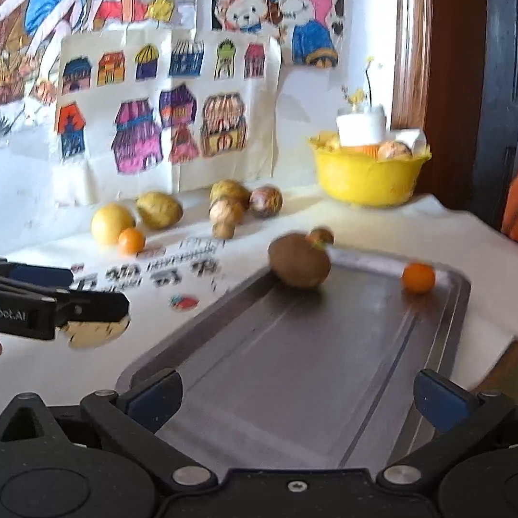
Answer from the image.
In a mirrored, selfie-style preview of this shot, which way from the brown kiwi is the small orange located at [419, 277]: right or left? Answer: Left
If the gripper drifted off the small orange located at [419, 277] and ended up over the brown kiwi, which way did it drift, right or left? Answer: Left
